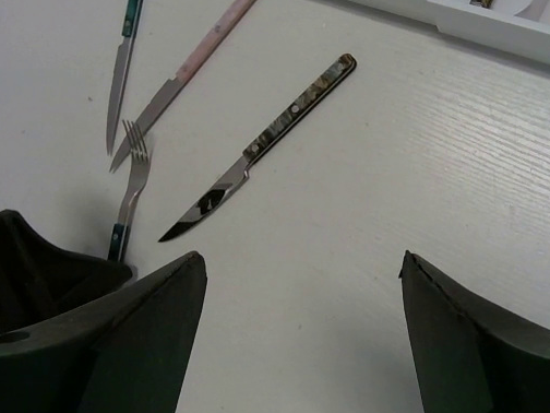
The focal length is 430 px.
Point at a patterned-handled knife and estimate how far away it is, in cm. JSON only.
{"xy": [266, 143], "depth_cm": 34.2}
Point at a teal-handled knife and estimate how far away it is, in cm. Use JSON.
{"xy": [130, 34], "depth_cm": 42.4}
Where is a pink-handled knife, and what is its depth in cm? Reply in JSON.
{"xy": [195, 56], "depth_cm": 38.3}
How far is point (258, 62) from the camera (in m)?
0.359
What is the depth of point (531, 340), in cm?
7.6
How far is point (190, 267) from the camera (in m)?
0.130
